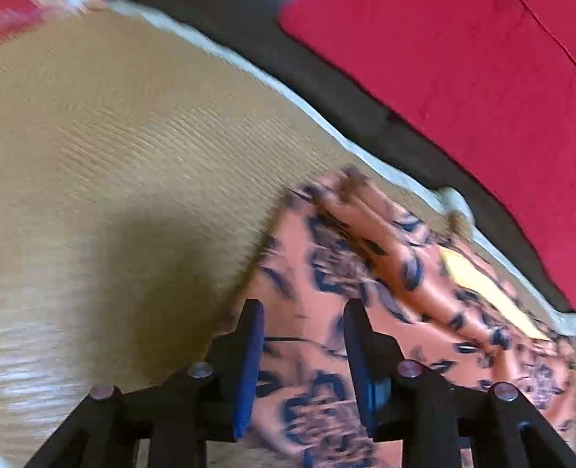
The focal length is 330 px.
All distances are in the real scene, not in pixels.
- How far is pixel <59, 110> to pixel <232, 379>?
- 22.8 cm.
- For this image, is pixel <232, 379> less than 20 cm away from the camera?
- Yes.
- Of pixel <58, 247> and pixel <59, 110>, which one is farther from the camera?
- Pixel <59, 110>.
- quick check: pixel <147, 97> or pixel <234, 340> closer to cam?
- Pixel <234, 340>.
- Going by depth from the camera, is pixel <189, 77> the nearer one relative to pixel <557, 71>?
- Yes.
- Next, the distance between pixel <147, 97> and pixel <557, 71>.
- 57.1 cm.
